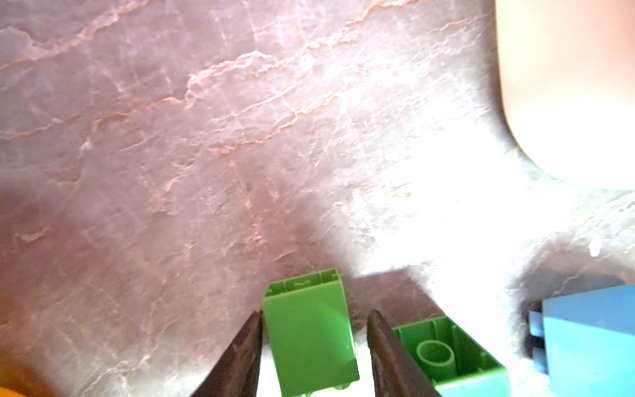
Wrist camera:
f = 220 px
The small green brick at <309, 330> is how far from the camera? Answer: Looks like 8.6cm.
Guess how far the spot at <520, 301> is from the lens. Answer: That's 10.4cm.
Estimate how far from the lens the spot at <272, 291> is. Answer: Looks like 9.3cm.
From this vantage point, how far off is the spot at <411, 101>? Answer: 10.0cm from the camera.
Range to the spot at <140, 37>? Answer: That's 9.5cm.
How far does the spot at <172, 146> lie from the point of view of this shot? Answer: The camera is 9.7cm from the spot at <172, 146>.
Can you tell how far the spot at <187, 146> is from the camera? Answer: 9.7cm.
